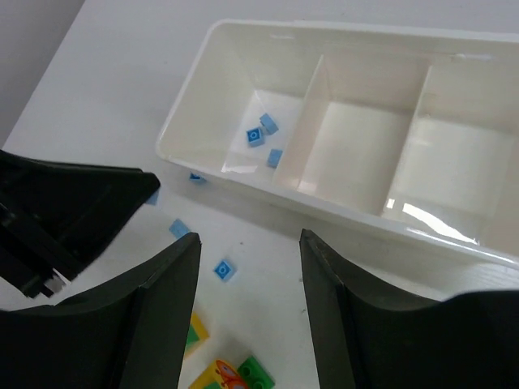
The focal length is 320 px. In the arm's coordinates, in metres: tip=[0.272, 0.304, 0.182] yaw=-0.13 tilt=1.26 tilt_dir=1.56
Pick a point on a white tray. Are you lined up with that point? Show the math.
White tray: pixel (397, 119)
Spot straight below the gripper: (315, 276)
Gap right in the image ≈ 0.089 m
Gap up in the image ≈ 0.139 m
Image right, in the arm's axes = (cos(yaw), sin(yaw)) = (cos(-0.13), sin(-0.13)) = (0.992, -0.130)
Image up, in the arm's axes = (-sin(yaw), cos(yaw)) = (0.130, 0.992)
Move = gap right × image right + gap up × image up = 0.089 × (0.992, -0.130) + 0.139 × (0.130, 0.992) = (0.106, 0.126) m
Goal = tip + move = (0.272, 0.304) + (0.106, 0.126) = (0.378, 0.430) m
Length of the move = √(0.106² + 0.126²) = 0.165 m
Lined up (within 0.02 m)? 0.165 ≥ 0.02, so no
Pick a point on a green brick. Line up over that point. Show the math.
Green brick: pixel (253, 373)
Spot straight below the gripper: (315, 276)
Gap right in the image ≈ -0.058 m
Gap up in the image ≈ -0.079 m
Image right, in the arm's axes = (cos(yaw), sin(yaw)) = (cos(-0.13), sin(-0.13)) = (0.992, -0.130)
Image up, in the arm's axes = (-sin(yaw), cos(yaw)) = (0.130, 0.992)
Move = gap right × image right + gap up × image up = -0.058 × (0.992, -0.130) + (-0.079) × (0.130, 0.992) = (-0.068, -0.071) m
Goal = tip + move = (0.272, 0.304) + (-0.068, -0.071) = (0.204, 0.233) m
Length of the move = √((-0.068)² + (-0.071)²) = 0.098 m
Lined up already (within 0.02 m)? 0.098 ≥ 0.02, so no
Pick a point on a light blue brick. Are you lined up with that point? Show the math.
Light blue brick: pixel (224, 271)
Spot straight below the gripper: (315, 276)
Gap right in the image ≈ -0.088 m
Gap up in the image ≈ 0.009 m
Image right, in the arm's axes = (cos(yaw), sin(yaw)) = (cos(-0.13), sin(-0.13)) = (0.992, -0.130)
Image up, in the arm's axes = (-sin(yaw), cos(yaw)) = (0.130, 0.992)
Move = gap right × image right + gap up × image up = -0.088 × (0.992, -0.130) + 0.009 × (0.130, 0.992) = (-0.086, 0.020) m
Goal = tip + move = (0.272, 0.304) + (-0.086, 0.020) = (0.186, 0.324) m
Length of the move = √((-0.086)² + 0.020²) = 0.088 m
Lined up (within 0.02 m)? 0.088 ≥ 0.02, so no
